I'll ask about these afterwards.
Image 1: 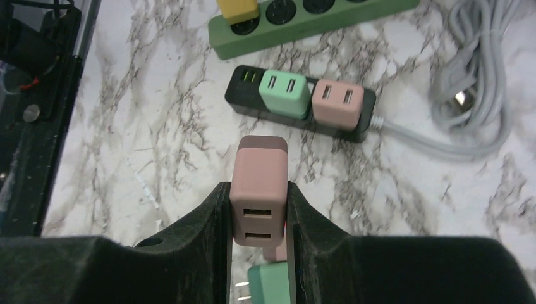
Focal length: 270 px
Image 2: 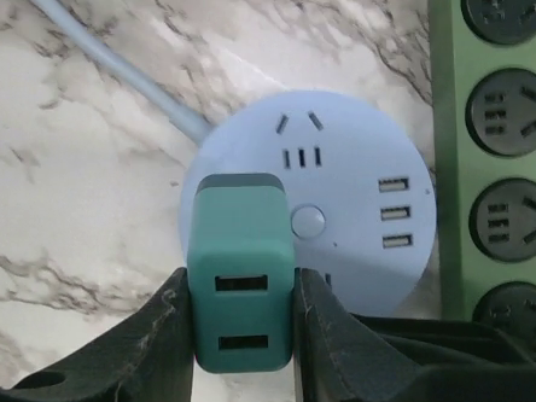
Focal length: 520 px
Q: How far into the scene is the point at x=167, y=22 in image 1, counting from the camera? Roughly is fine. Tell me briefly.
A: Roughly 403 millimeters from the viewpoint.
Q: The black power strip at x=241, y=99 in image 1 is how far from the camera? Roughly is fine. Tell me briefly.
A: 302 millimeters from the camera.
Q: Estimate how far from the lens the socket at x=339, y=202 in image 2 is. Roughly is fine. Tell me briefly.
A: About 204 millimeters.
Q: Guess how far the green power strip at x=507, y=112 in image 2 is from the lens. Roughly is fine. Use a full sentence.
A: The green power strip at x=507, y=112 in image 2 sits about 211 millimeters away.
